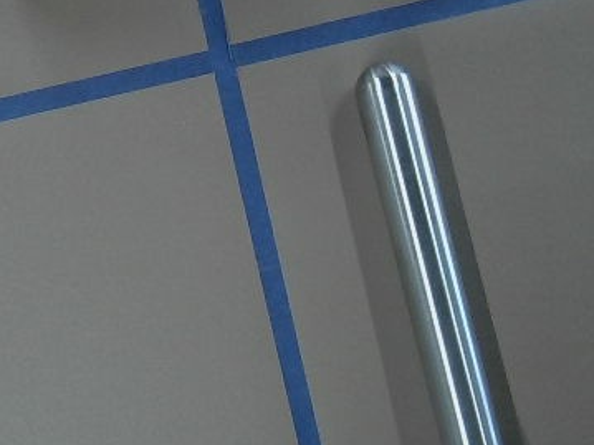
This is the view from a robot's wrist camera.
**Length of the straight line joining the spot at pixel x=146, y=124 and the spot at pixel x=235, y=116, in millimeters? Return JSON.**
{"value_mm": 39}

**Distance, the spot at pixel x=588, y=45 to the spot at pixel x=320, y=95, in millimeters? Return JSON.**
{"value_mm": 118}

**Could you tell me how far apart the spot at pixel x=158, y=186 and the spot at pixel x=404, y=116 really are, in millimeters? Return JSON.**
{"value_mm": 109}

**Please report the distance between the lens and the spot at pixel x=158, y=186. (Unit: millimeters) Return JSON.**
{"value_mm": 332}

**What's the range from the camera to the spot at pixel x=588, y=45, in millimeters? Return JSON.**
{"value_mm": 347}

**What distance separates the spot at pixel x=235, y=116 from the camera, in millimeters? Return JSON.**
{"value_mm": 334}

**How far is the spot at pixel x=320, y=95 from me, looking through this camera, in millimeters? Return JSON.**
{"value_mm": 337}

